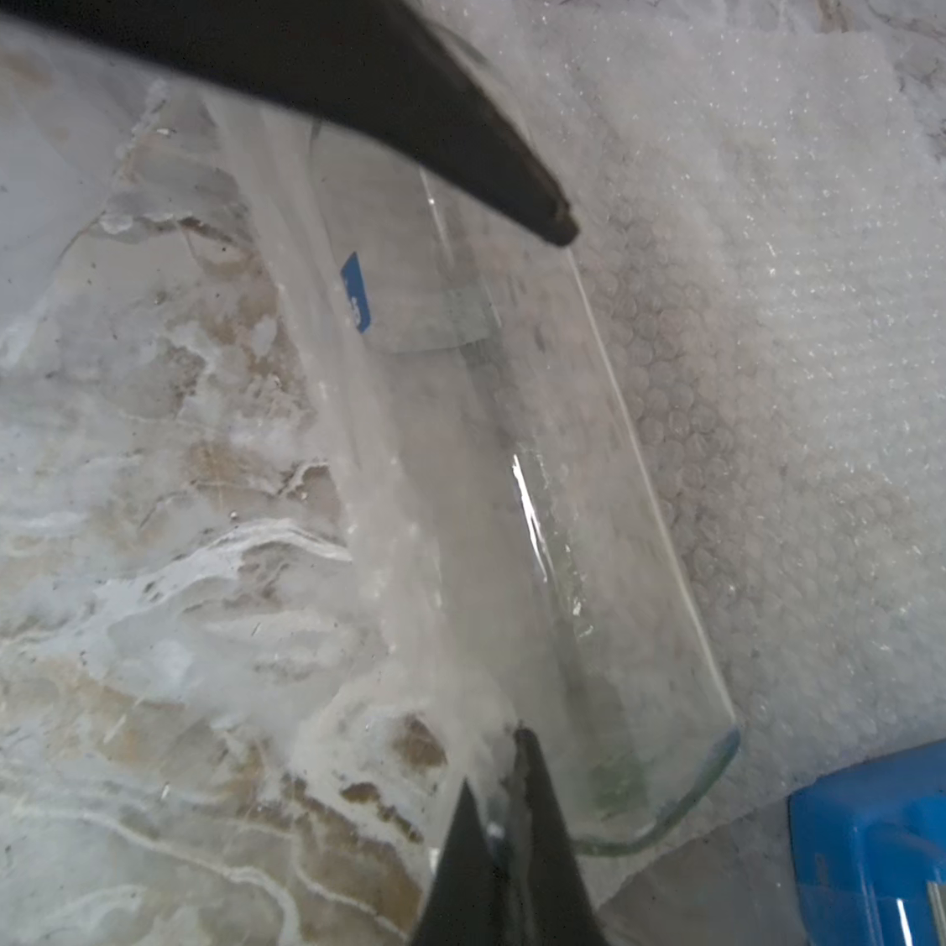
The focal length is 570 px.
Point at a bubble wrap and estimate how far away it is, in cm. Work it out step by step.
Pixel: (885, 549)
Opposite edges: (698, 24), (892, 746)
Size in pixels = sqrt((892 - 698)^2 + (746 - 24)^2) = 748 px
True size ≈ 31.2 cm
Depth = focal length * true size / size in pixels = 570 * 31.2 / 748 = 23.8 cm
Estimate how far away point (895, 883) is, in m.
0.159
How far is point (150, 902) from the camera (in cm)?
13.4
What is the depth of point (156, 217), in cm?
17.7
